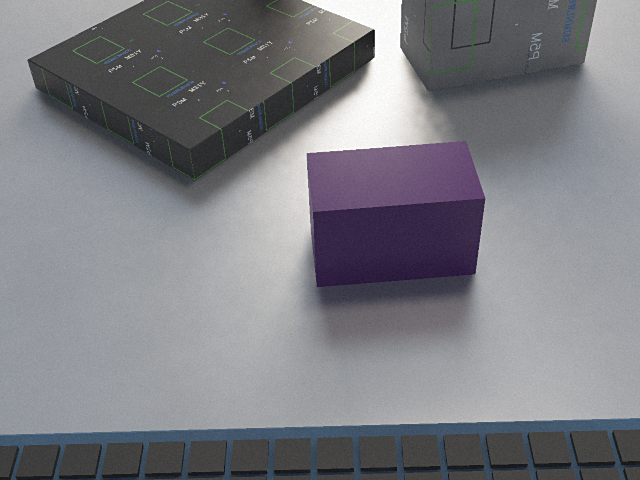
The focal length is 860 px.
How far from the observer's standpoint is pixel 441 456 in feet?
1.25

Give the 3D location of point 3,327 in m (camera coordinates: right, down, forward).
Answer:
(-0.171, 0.047, 0.465)

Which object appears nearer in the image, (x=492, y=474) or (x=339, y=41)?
(x=492, y=474)

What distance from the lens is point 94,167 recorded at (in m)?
0.56

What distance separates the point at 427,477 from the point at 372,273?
134 millimetres

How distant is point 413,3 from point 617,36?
17.2 cm

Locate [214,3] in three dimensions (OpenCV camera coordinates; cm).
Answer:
(-8.2, -18.3, 66.7)

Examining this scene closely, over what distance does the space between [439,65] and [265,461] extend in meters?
0.33

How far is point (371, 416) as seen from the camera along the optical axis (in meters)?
0.42

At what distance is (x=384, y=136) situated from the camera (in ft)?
1.90

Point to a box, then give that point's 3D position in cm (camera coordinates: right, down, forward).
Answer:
[201,72], at (-8.2, -11.6, 59.6)

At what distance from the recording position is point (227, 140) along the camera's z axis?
556mm

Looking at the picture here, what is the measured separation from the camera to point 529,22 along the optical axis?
0.60m

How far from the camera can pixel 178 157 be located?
0.55 m

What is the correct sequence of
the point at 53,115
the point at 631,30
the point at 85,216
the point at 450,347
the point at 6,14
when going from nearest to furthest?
the point at 450,347 → the point at 85,216 → the point at 53,115 → the point at 631,30 → the point at 6,14

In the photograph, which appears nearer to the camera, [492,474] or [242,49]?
[492,474]

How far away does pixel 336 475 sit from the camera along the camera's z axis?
0.37 meters

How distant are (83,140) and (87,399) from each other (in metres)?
0.22
